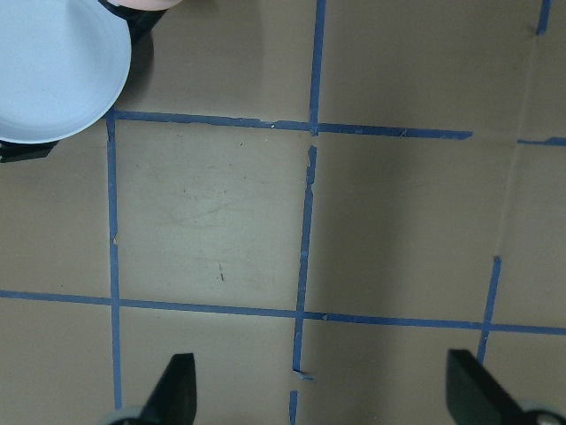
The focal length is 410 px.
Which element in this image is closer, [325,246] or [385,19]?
[385,19]

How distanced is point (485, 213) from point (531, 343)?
19.0cm

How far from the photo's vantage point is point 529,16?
44.6 centimetres

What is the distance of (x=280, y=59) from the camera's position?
1.528ft

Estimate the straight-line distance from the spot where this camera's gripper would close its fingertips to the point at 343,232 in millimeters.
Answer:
354

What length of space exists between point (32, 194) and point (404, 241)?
46.5 cm

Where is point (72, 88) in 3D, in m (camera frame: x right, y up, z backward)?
(-0.236, 0.139, -0.454)

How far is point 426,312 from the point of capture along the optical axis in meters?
0.527

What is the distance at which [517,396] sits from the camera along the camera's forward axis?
55.0 centimetres

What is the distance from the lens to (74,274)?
529 millimetres

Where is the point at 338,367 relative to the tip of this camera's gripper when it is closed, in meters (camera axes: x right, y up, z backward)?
(0.058, -0.148, -0.388)

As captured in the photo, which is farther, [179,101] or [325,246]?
[325,246]

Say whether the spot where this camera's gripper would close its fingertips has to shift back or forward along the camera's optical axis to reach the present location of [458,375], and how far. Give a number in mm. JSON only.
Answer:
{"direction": "back", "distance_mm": 26}

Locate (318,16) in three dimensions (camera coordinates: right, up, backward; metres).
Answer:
(0.037, 0.219, -0.455)

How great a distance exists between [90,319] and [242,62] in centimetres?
38.3

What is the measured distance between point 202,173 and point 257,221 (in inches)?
3.54

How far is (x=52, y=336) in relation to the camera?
1.802 ft

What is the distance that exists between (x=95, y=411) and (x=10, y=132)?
0.390m

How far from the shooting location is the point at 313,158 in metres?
0.489

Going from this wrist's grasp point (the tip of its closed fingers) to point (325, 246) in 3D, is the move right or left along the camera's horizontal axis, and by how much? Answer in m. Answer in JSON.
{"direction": "right", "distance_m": 0.037}

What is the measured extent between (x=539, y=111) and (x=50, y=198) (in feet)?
1.937

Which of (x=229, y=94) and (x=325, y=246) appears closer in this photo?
(x=229, y=94)

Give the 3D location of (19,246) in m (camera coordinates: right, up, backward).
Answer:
(-0.340, -0.041, -0.522)

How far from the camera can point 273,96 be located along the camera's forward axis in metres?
0.475

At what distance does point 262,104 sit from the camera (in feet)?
1.566
